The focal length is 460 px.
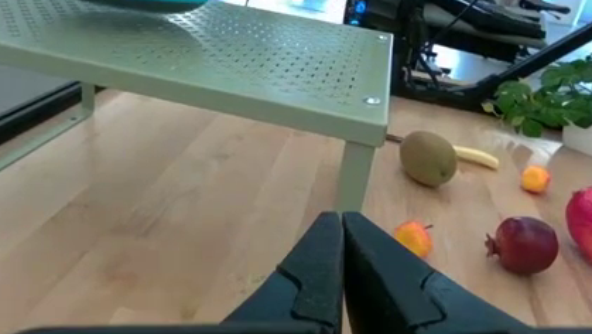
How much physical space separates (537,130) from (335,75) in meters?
0.489

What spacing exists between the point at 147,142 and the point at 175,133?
0.036 metres

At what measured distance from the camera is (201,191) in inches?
16.37

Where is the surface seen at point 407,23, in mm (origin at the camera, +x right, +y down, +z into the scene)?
(174, -223, 702)

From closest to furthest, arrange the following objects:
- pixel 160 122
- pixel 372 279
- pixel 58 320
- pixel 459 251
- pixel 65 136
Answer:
pixel 372 279, pixel 58 320, pixel 459 251, pixel 65 136, pixel 160 122

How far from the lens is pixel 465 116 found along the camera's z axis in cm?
69.0

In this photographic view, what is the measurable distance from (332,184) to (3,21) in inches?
11.93

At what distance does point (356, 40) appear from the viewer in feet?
1.175

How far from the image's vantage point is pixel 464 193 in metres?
0.484

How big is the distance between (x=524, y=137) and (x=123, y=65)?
23.28 inches

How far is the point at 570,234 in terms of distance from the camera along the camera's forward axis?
0.441 m

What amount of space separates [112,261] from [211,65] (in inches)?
6.44

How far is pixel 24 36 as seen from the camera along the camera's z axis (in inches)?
9.97

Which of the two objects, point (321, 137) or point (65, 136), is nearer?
point (65, 136)

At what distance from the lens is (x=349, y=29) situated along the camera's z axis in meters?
0.393

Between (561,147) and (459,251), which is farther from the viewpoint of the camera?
(561,147)

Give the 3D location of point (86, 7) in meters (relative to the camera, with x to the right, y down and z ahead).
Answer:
(-0.153, -0.117, 0.328)

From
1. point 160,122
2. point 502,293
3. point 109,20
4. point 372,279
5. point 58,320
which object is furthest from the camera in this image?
point 160,122

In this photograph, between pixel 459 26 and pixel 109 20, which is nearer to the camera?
pixel 109 20

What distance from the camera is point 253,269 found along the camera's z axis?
0.337 m

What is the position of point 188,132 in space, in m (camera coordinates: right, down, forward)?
(-0.120, -0.039, 0.512)

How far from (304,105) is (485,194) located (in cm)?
33.7

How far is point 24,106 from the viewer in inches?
18.96
